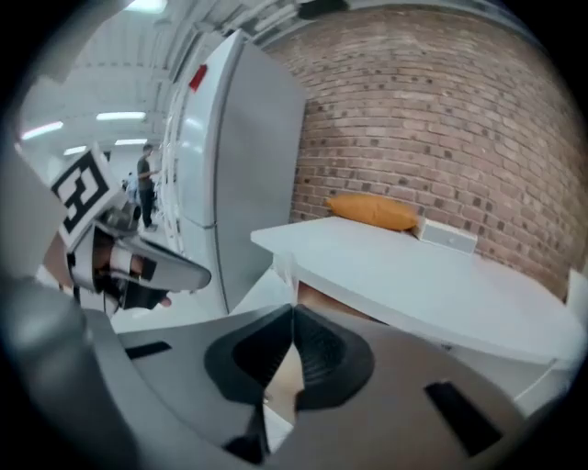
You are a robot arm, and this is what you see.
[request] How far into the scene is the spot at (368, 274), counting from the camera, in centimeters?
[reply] About 20.2 centimeters.
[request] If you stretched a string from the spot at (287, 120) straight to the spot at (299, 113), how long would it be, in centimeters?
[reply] Best guess: 14.5 centimeters.
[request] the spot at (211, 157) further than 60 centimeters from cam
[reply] No
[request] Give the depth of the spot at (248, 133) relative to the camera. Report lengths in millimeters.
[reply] 483 millimeters, roughly.
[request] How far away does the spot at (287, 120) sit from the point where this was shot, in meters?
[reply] Roughly 0.617 meters.
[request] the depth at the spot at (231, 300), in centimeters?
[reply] It's about 67.7 centimeters away.
